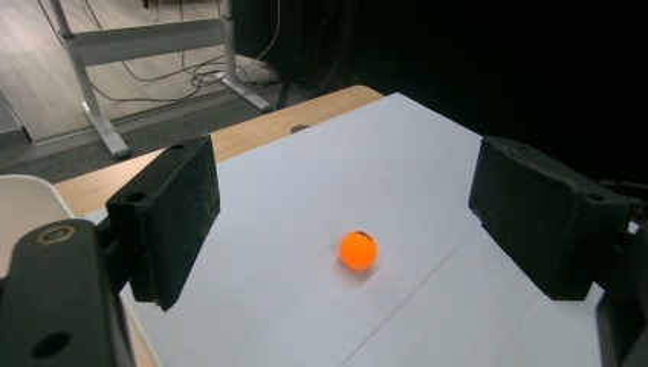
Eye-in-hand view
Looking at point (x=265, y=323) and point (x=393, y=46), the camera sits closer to point (x=265, y=323).
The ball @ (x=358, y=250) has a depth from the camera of 13 inches.
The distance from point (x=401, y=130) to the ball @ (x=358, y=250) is 13 inches.
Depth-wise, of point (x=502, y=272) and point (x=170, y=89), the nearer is point (x=502, y=272).
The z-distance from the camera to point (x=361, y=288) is 13 inches.
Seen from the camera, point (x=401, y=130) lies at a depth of 23 inches.
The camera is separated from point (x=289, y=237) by 15 inches.
